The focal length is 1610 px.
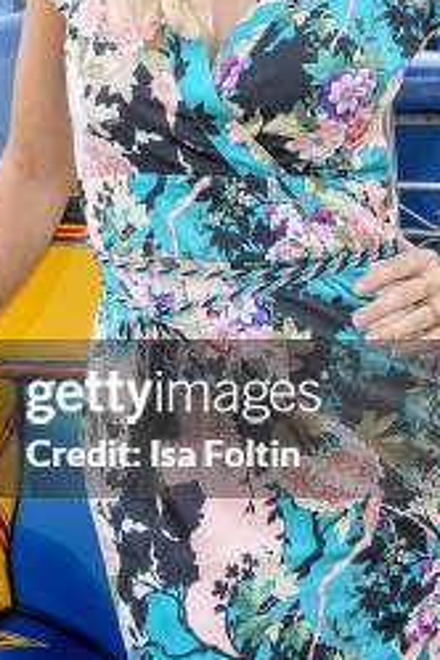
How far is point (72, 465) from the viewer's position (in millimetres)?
2348

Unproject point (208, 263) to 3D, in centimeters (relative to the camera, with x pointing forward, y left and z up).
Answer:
(172, 1, 7)

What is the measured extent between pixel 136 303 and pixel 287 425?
21 cm

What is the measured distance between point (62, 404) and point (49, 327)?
12cm

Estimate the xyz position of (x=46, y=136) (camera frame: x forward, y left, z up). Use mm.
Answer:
(1909, 208, 231)

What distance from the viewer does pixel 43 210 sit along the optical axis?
1941 mm

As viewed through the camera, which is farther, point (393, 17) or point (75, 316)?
point (75, 316)

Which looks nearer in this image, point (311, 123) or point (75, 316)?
point (311, 123)

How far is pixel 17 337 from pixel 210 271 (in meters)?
0.71

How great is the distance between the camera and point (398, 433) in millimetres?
1825

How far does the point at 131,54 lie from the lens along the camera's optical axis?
1686 millimetres

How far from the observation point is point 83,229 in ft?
7.95

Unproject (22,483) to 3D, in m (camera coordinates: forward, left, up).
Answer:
(2.34, 0.28, -0.22)

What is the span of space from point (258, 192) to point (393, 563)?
435 millimetres

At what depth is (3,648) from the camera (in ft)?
7.34

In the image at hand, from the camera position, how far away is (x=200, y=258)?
5.64ft

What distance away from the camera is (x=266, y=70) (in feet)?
5.43

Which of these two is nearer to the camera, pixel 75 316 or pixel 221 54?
pixel 221 54

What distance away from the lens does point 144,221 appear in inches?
67.7

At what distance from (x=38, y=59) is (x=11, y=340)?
0.63 metres

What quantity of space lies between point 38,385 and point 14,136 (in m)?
0.53
